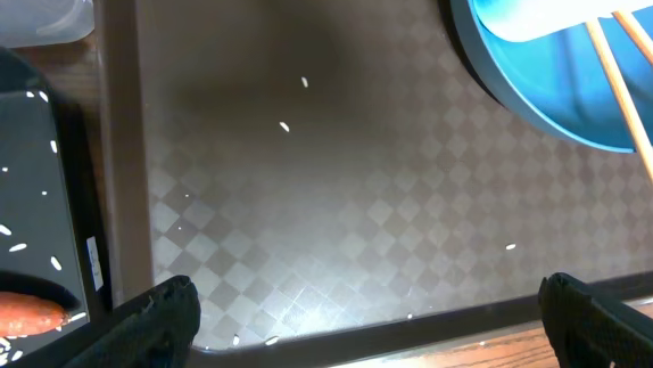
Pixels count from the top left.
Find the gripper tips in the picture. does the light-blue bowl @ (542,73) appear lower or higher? higher
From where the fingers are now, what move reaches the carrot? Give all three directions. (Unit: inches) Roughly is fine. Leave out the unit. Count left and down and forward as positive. [+6, +2, +2]
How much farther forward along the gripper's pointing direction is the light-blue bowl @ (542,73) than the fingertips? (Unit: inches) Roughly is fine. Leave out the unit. 7
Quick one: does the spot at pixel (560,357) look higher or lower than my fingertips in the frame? lower
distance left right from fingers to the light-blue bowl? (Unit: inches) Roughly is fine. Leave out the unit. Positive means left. -5
